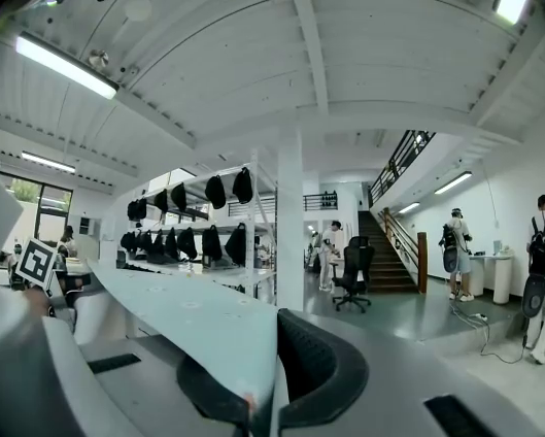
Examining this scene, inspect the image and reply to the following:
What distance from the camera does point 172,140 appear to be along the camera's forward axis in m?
1.867

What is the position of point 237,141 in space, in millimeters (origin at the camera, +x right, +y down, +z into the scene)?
(-463, -1008, 1951)

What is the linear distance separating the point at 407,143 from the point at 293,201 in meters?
3.807

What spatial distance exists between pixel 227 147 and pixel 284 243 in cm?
156.0

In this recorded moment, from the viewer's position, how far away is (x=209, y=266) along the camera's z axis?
4.690ft

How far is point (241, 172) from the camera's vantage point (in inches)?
43.69

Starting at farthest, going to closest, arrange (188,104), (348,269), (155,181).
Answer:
(155,181)
(348,269)
(188,104)

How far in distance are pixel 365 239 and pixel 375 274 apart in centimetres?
180.8

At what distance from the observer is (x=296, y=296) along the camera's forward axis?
1317 millimetres

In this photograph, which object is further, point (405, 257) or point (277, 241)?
point (405, 257)

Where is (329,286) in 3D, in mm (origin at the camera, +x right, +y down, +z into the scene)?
(1254, 1493, 3134)

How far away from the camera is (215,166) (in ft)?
19.757

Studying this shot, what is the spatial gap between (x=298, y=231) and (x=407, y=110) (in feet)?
6.059

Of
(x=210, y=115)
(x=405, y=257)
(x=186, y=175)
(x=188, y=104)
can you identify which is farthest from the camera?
(x=186, y=175)

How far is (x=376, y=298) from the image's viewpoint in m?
2.296

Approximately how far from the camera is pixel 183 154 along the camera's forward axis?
2.294 metres

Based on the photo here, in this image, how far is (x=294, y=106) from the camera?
65.07 inches

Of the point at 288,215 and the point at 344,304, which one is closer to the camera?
the point at 288,215

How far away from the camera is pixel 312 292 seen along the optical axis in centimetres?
302.0

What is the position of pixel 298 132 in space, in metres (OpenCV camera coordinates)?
(0.276, -0.970, 1.639)

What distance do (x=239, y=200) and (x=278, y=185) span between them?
592mm

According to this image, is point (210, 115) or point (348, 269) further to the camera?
point (348, 269)

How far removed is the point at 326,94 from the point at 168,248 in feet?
6.682
